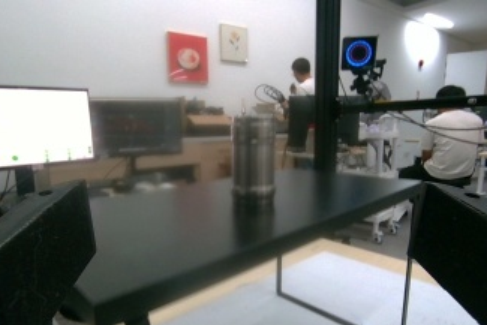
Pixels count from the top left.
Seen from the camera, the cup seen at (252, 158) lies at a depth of 11.2 inches.
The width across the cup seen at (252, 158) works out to 1.4 inches.
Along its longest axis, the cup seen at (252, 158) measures 3.0 inches.
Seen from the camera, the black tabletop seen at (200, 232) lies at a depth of 8.9 inches.
